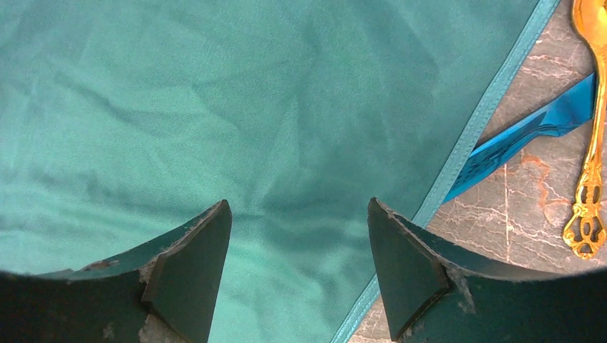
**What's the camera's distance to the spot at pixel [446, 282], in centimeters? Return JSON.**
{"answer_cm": 6.9}

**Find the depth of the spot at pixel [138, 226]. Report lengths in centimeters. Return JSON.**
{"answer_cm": 20.0}

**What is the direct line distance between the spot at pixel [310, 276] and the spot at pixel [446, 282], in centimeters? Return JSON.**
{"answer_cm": 13.0}

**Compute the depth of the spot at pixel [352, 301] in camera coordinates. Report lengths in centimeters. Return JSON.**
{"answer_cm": 18.9}

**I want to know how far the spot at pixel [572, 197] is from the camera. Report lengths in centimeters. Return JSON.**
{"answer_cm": 16.8}

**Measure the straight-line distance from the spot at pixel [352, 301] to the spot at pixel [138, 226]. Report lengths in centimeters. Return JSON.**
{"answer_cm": 14.4}

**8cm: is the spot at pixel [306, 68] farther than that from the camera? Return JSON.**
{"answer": true}

